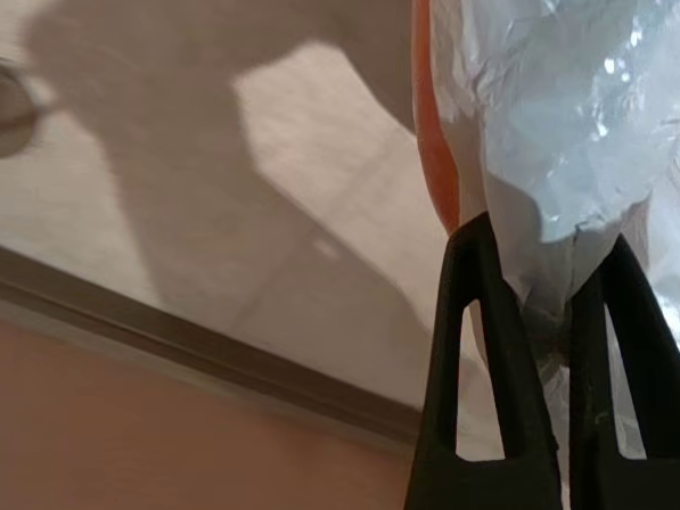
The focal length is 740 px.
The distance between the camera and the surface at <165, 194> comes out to 0.452 m.
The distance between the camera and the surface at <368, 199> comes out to 0.450 m.
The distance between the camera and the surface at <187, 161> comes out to 0.436 m.
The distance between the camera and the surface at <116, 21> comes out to 0.385 m.
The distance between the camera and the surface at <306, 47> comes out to 0.390 m.
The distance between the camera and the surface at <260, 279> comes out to 0.493 m.
